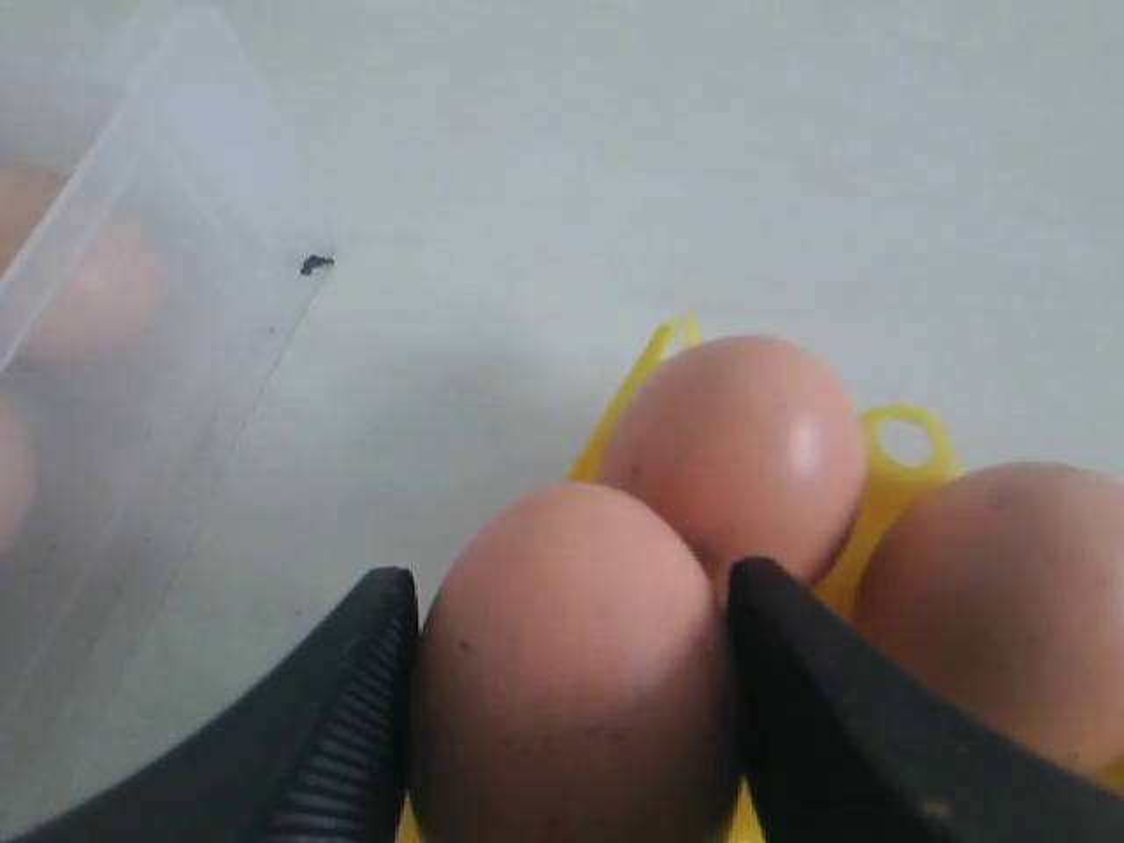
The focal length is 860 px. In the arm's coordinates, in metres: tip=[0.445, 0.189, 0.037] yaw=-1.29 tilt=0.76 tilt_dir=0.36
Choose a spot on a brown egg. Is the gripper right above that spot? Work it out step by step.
Brown egg: at (573, 677)
Spot straight below the gripper: (569, 629)
Offset right in the image ≈ 0.001 m
Offset up in the image ≈ -0.008 m
Image right, in the arm's axes = (cos(yaw), sin(yaw)) = (cos(-1.29), sin(-1.29)) = (0.277, -0.961)
Image up, in the arm's axes = (-sin(yaw), cos(yaw)) = (0.961, 0.277)
Move = offset right · image right + offset up · image up = 0.001 · (0.277, -0.961) + (-0.008) · (0.961, 0.277) = (-0.007, -0.003) m
Target = tip + move = (0.445, 0.189) + (-0.007, -0.003) = (0.438, 0.186) m
Length of the move = √((-0.007)² + (-0.003)²) = 0.008 m
Lined up (within 0.02 m)? 0.008 < 0.02, so yes
